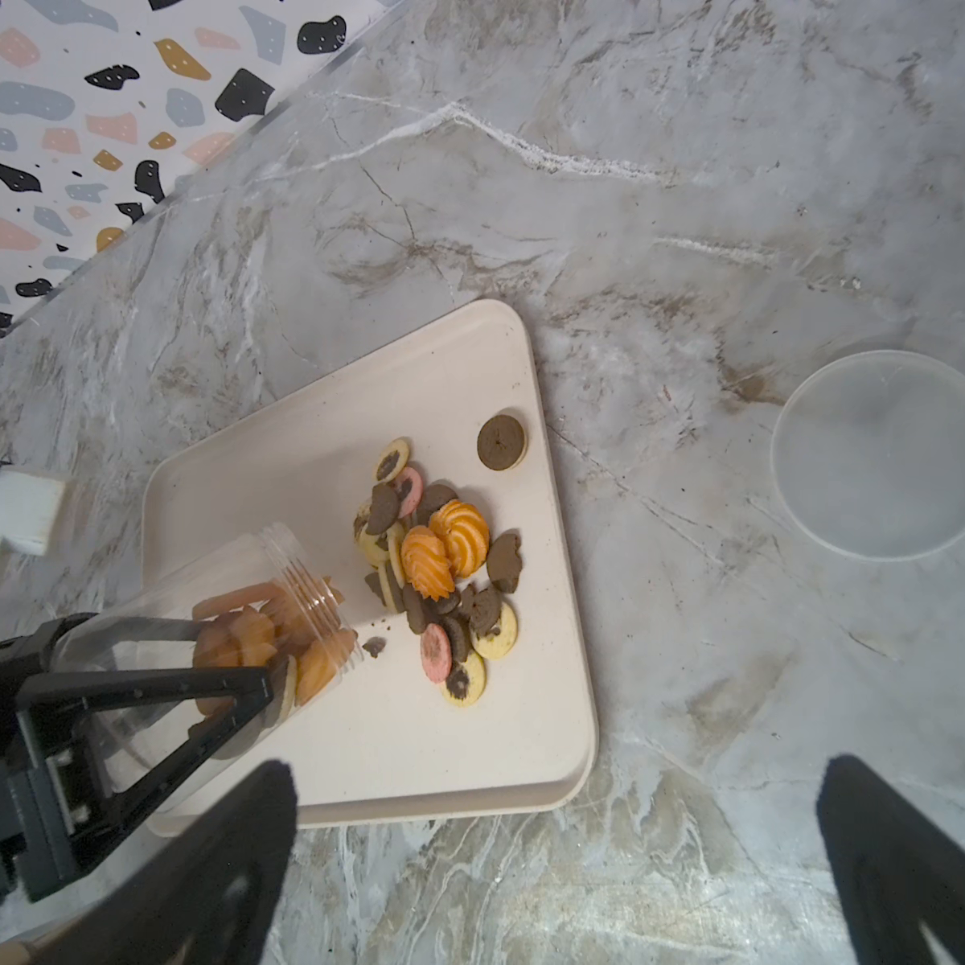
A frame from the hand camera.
Test item: indicate whether the tray @ 391,755 is located left or right of the gripper. left
Still short of the tray @ 391,755 after the jaws advance 10 in straight ahead? Return a boolean. false
